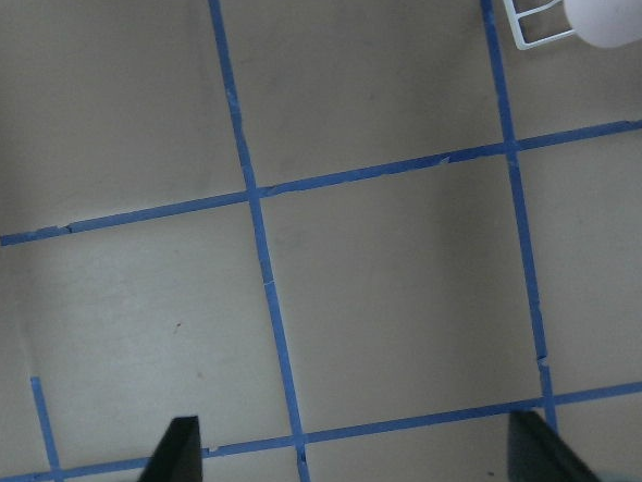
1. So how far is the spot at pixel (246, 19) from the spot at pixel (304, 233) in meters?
roughly 0.201 m
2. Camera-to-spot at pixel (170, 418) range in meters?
Looks like 0.490 m.
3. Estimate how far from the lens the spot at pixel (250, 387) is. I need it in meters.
It's about 0.485 m away.
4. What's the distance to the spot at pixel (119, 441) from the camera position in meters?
About 0.494 m from the camera.
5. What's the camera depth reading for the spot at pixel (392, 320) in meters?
It's 0.476 m away.
